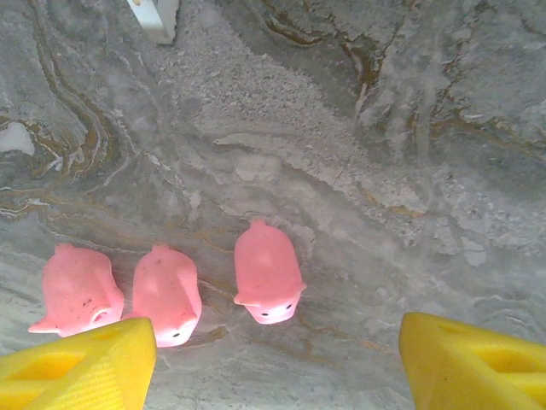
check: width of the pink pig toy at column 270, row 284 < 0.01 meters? no
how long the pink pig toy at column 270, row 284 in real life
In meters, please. 0.045 meters
